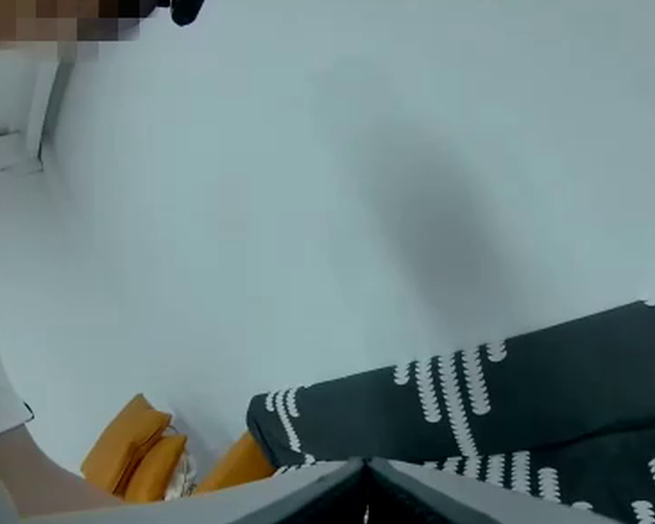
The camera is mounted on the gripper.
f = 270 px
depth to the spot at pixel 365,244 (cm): 68.8
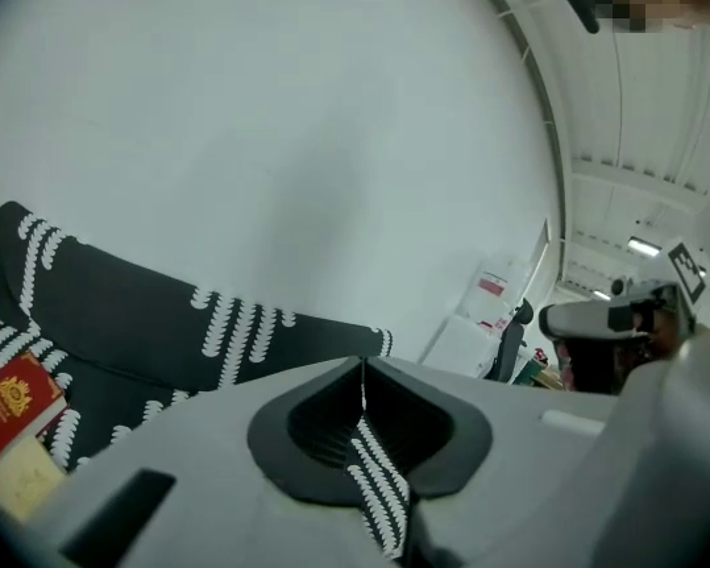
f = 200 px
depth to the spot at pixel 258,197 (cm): 47.4
